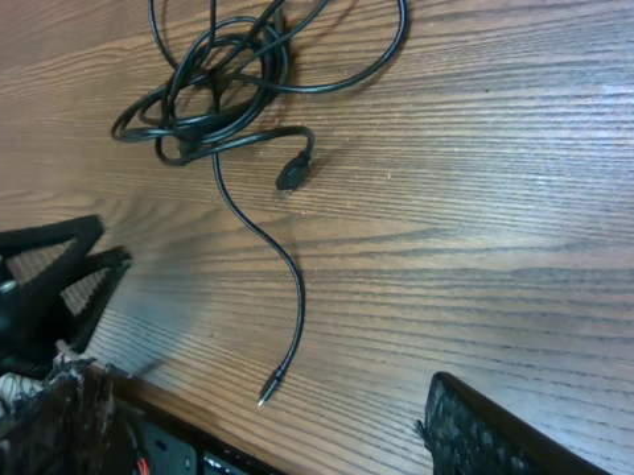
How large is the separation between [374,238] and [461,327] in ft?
0.247

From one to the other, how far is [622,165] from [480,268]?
0.083 m

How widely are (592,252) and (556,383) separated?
0.072m

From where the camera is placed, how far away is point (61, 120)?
0.477 metres

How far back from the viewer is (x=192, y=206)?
0.372 metres

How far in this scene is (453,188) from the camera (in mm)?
261

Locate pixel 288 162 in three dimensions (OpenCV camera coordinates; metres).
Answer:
(-0.022, -0.055, 0.316)

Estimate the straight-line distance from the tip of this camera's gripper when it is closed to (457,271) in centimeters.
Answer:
19.3

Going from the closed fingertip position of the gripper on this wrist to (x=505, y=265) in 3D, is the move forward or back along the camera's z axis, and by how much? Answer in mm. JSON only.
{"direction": "forward", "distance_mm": 156}

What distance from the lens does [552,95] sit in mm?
234

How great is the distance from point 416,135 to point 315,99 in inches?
3.11

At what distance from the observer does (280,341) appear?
1.088 ft

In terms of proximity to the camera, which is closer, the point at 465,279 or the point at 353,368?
the point at 465,279

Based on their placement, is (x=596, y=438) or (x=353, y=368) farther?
(x=353, y=368)

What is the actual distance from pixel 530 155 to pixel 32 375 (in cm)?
32.5

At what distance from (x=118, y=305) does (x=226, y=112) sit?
0.254m

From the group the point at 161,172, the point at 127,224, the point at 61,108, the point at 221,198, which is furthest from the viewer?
the point at 61,108

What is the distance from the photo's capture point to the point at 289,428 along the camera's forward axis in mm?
332

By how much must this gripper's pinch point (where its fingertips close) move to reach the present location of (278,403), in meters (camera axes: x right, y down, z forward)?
(-0.021, 0.096, 0.242)

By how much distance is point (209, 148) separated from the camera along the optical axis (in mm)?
335

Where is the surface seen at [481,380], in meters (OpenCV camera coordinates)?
(0.095, 0.084, 0.260)

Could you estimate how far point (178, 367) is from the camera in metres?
0.395

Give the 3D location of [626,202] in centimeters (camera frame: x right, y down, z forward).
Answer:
(14.8, -1.7, 22.2)

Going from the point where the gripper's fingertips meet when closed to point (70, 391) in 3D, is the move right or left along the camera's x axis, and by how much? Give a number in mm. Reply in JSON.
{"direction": "left", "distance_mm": 35}

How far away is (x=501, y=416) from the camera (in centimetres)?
7.4

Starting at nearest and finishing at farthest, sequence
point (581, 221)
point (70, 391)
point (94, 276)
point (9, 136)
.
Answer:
point (70, 391)
point (581, 221)
point (94, 276)
point (9, 136)

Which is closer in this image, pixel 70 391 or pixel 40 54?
pixel 70 391
